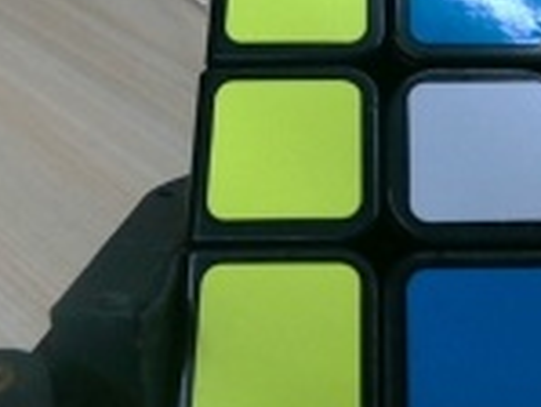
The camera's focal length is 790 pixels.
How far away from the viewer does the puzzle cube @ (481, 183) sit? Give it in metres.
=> About 0.078 metres from the camera.
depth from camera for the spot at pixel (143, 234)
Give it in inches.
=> It's roughly 3.4 inches from the lens.
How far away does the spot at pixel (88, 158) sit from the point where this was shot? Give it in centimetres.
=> About 24.0 centimetres.
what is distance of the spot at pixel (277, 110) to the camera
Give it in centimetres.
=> It's roughly 8.4 centimetres from the lens.
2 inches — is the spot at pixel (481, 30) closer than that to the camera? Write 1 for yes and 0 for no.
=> 0
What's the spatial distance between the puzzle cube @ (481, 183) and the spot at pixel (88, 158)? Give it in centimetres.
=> approx 17.7 centimetres
